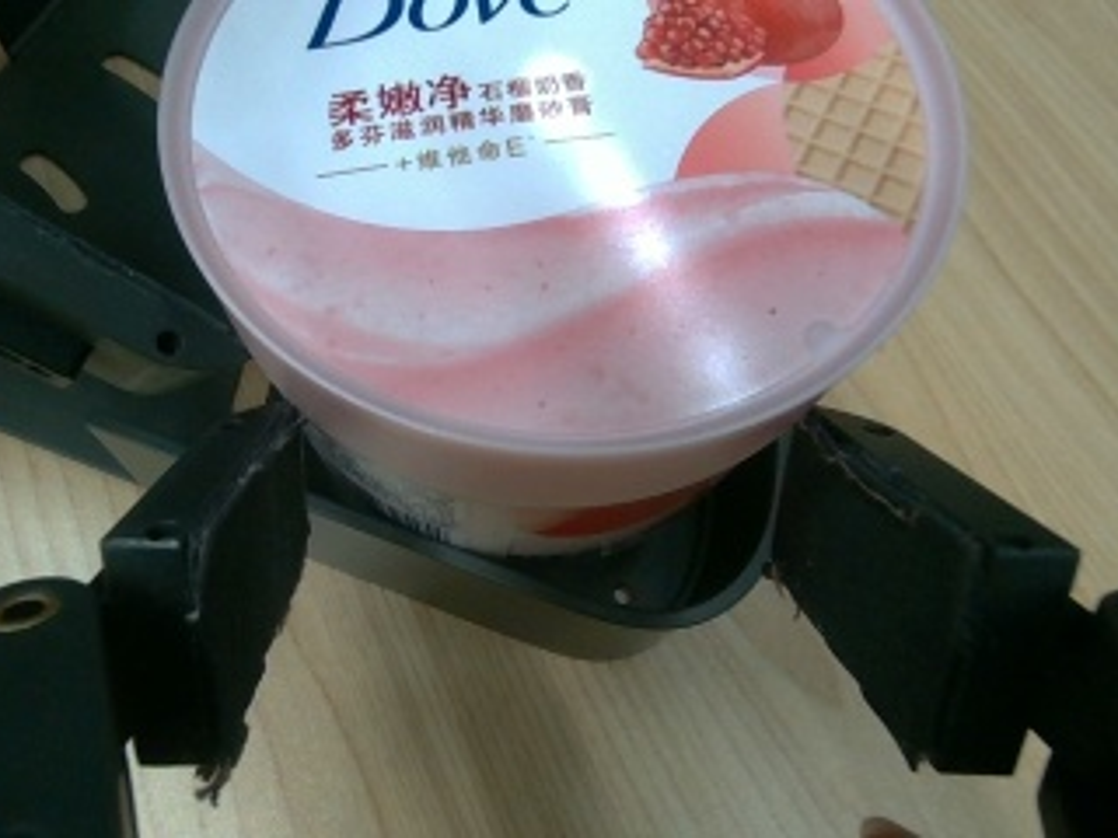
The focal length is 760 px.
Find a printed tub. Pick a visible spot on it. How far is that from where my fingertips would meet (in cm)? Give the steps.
Where the fingertips would meet: at (527, 462), depth ≈ 11.2 cm
Printed tub: at (567, 218), depth ≈ 8.8 cm
Forward = object depth − fingertip depth = 8.8 − 11.2 = -2.4 cm
Right of the fingertips ≈ 0.3 cm
Down from the fingertips ≈ -3.0 cm
Straight-line distance = √(forward² + right² + down²) = √((-2.4)² + 0.3² + (-3.0)²) = 3.9 cm
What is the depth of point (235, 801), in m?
0.145
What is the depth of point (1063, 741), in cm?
6.5
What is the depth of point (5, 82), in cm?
21.1
